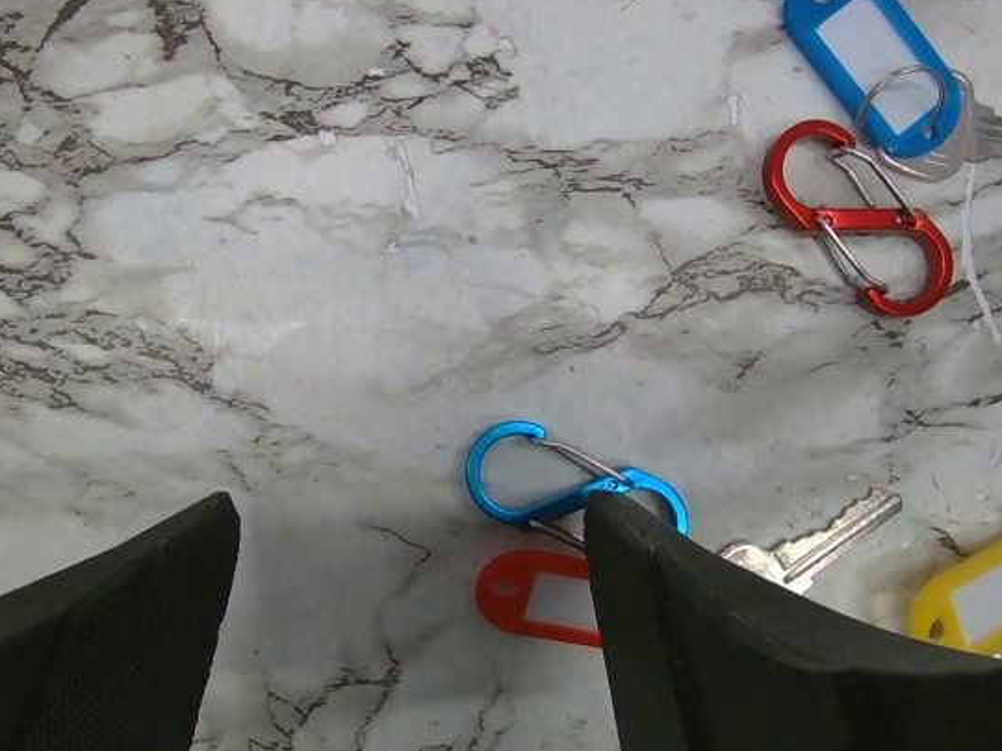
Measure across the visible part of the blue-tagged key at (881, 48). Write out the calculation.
Physical span ≈ 2.3 cm
Edges: (830, 88), (914, 24)
Apparent span = √((914 − 830)² + (88 − 24)²) = 106 px
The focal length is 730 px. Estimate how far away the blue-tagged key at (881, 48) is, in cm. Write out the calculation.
Depth = focal length × physical span / apparent span = 730 × 2.3 / 106 = 15.8 cm
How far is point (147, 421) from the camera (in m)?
0.159
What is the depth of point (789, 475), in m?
0.165
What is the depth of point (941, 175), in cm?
16.2
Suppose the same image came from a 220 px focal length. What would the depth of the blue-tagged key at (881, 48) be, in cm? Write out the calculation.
Depth = focal length × physical span / apparent span = 220 × 2.3 / 106 = 4.8 cm
